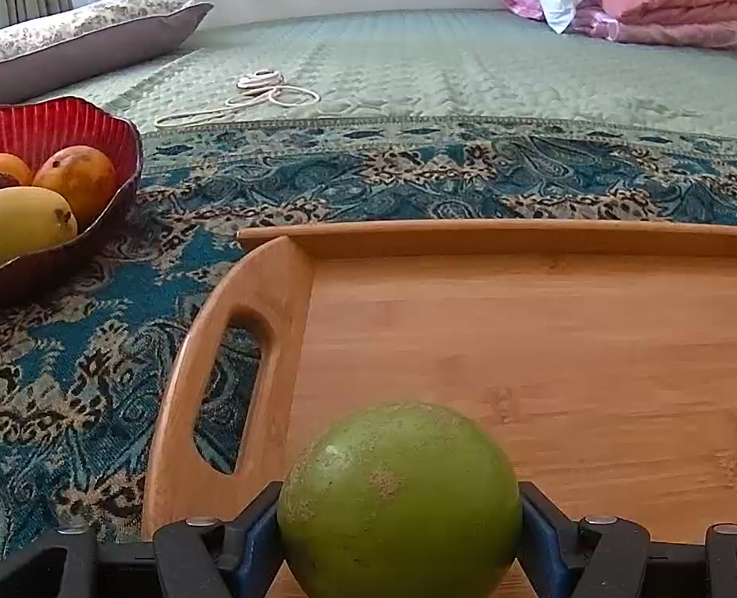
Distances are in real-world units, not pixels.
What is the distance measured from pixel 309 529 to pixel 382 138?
43.5 centimetres

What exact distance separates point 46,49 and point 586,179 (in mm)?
1082

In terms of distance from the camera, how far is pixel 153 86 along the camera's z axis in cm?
85.5

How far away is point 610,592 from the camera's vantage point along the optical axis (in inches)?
2.78

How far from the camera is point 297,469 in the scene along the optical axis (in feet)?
0.407

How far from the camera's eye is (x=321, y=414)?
0.222 meters

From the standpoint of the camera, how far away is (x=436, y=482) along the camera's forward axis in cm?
11.3

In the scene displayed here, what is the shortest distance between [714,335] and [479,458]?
191 millimetres

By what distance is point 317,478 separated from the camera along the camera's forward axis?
11.8 centimetres

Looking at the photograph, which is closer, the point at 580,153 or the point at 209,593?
the point at 209,593

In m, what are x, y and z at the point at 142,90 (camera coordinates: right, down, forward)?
(-0.352, -0.329, 0.829)

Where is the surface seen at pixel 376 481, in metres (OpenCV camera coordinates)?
(0.001, 0.036, 0.113)

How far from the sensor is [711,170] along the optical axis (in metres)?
0.445

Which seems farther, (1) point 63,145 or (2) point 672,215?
(1) point 63,145

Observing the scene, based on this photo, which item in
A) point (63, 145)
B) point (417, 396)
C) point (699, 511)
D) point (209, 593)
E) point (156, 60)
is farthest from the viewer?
point (156, 60)

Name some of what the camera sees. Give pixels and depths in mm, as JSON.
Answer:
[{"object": "speckled green round fruit", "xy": [401, 512], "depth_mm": 109}, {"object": "wooden tray", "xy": [605, 367], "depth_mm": 234}, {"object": "red bowl", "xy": [7, 131], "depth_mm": 414}, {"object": "pillow", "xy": [54, 44], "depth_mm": 994}]

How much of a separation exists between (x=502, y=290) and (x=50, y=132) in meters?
0.385

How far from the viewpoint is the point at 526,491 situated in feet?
0.417
